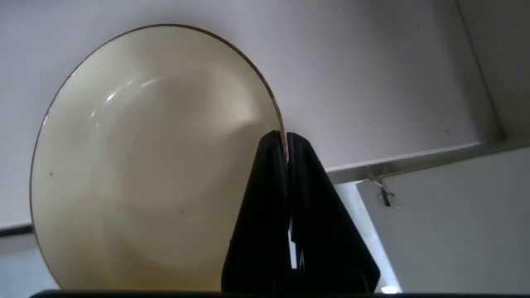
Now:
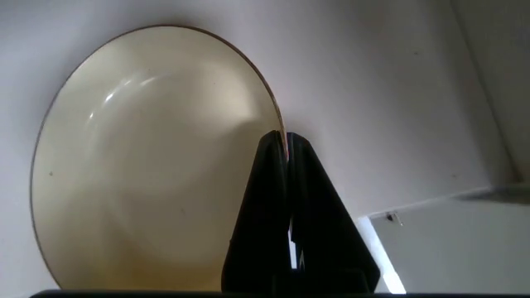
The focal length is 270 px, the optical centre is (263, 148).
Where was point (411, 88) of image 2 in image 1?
[406, 63]
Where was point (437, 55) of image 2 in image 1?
[430, 36]
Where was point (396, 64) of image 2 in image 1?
[394, 41]
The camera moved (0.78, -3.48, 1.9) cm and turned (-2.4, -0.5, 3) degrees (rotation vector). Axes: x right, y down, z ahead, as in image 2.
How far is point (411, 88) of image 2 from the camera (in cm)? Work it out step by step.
Match in image 1: (406, 63)
Lens distortion: small
Corrected for the turn = (406, 63) rotated by (2.4, 0.5, -3) degrees = (406, 42)
Disparity in y = 42 - 88 = -46 px
Pixels from centre = 42 - 148 = -106 px
Depth = (focal length * move down - pixels from centre * move ahead) / disparity = (270 * (-3.48) - (-106) * 1.9) / (-46) = (-939.6 - (-201.4)) / (-46) = -738.2 / (-46) = 16.0 cm
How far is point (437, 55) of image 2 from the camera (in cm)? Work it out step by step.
Match in image 1: (430, 36)
Lens distortion: small
Corrected for the turn = (430, 36) rotated by (2.4, 0.5, -3) degrees = (430, 13)
Disparity in y = 13 - 55 = -42 px
Pixels from centre = 13 - 148 = -135 px
Depth = (focal length * move down - pixels from centre * move ahead) / disparity = (270 * (-3.48) - (-135) * 1.9) / (-42) = (-939.6 - (-256.5)) / (-42) = -683.1 / (-42) = 16.3 cm
